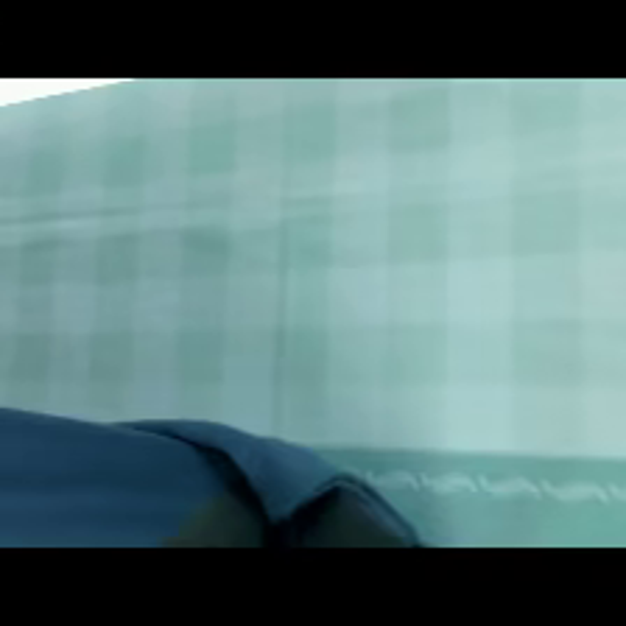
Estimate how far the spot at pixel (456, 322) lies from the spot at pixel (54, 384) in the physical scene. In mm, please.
~316 millimetres
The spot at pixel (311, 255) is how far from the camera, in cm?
About 44.6 centimetres from the camera.
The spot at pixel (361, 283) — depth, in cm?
Around 43.1 centimetres.
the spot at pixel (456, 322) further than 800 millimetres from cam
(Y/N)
N
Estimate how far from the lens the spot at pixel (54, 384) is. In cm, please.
I'd estimate 51.7 centimetres.
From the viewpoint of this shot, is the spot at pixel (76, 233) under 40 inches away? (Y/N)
Y
